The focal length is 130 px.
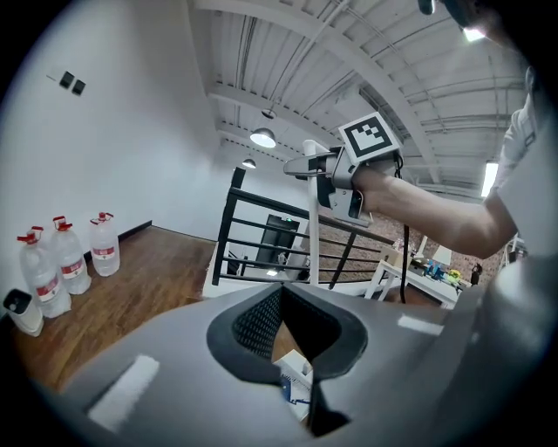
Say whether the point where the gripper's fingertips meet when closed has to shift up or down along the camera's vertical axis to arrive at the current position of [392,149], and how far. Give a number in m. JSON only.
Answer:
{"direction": "up", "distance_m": 0.139}

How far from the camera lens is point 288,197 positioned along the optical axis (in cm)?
658.1

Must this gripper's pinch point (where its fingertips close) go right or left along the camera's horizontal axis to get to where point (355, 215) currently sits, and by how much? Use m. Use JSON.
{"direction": "right", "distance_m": 0.108}

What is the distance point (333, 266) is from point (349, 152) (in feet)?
18.379

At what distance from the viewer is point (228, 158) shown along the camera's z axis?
17.187 ft

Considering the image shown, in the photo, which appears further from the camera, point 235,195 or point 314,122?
point 314,122

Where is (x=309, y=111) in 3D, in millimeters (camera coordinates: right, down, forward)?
(630, -2219, 2240)

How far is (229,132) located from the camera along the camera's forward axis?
365.9 cm

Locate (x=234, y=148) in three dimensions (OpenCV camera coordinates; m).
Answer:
(-1.940, -3.059, 5.210)

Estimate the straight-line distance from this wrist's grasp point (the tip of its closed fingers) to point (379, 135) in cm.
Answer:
20.5

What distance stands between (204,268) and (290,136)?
393.9 cm

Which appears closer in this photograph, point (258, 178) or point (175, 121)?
point (175, 121)

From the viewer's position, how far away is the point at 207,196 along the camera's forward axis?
17.726ft

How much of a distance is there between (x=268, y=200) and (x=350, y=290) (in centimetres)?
171.9

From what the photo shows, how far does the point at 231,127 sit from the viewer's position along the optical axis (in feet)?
11.901

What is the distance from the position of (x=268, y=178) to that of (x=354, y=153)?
6201 mm

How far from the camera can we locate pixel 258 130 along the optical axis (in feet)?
6.694

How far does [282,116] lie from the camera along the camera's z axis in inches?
92.74

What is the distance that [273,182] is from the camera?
6165 millimetres

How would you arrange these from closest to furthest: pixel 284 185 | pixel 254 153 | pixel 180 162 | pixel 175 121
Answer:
pixel 175 121 < pixel 180 162 < pixel 254 153 < pixel 284 185

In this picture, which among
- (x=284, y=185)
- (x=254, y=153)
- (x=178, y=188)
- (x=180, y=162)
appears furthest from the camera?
(x=284, y=185)

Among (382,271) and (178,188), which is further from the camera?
(178,188)

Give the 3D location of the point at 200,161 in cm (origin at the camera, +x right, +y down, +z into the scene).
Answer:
(-225.6, -163.8, 329.8)

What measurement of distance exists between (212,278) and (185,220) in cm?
324.3

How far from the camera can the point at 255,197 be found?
3.372ft

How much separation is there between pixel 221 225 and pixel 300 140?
3.781 m

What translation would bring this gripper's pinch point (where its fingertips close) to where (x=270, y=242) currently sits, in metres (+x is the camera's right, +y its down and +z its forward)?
(-0.437, 1.230, 7.005)
